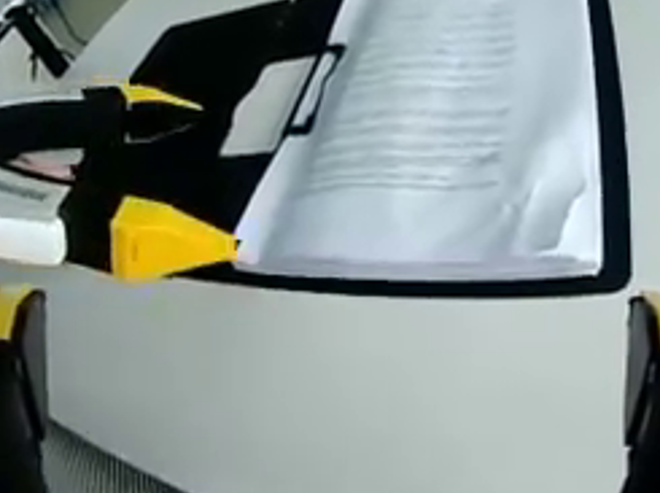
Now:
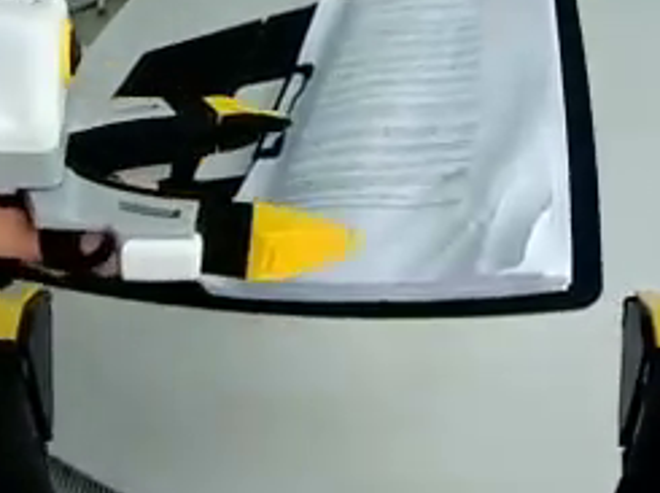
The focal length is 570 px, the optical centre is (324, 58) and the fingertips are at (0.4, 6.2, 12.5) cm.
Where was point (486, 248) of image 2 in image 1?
[521, 231]
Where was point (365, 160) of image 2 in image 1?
[398, 140]
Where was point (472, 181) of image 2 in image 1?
[507, 165]
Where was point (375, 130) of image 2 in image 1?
[408, 111]
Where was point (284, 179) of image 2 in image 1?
[314, 156]
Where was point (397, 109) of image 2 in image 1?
[429, 91]
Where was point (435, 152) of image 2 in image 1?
[468, 135]
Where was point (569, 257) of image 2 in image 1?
[600, 242]
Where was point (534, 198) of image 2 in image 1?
[568, 183]
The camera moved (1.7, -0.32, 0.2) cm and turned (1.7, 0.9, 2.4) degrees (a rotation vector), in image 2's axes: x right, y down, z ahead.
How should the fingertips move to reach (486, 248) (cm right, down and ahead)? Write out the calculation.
Match in image 1: (521, 231)
Lens distortion: too large to triangulate
Depth by eye ≈ 25.1 cm
Right of the camera ≈ 7.6 cm
Down from the camera ≈ 9.0 cm
From the fingertips = (right, down, depth) - fingertips = (7.6, 9.0, 25.1) - (0.4, 6.2, 12.5) = (7.2, 2.8, 12.6) cm
Between the fingers? no
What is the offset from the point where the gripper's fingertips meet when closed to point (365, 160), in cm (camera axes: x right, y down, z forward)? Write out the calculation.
Match in image 1: (398, 140)
Lens distortion: small
With the camera's turn undone = (398, 140) rotated by (-1.7, -0.9, -2.4) degrees = (393, 154)
Shift in x = 393 - 365 = 28 px
Pixels from centre = 393 - 324 = 69 px
Depth = (focal length × move right - pixels from centre × move ahead) / shift = (570 × 1.7 - 69 × 0.2) / 28 = (969 - 13.8) / 28 = 955.2 / 28 = 34.1 cm
Right of the camera = (x - centre x) × depth / focal length = (365 - 324) × 34.1 / 570 = 2.5 cm
Down from the camera = (y - centre y) × depth / focal length = (160 - 58) × 34.1 / 570 = 6.1 cm
From the fingertips = (right, down, depth) - fingertips = (2.5, 6.1, 34.1) - (0.4, 6.2, 12.5) = (2.1, -0.1, 21.6) cm
Between the fingers? no
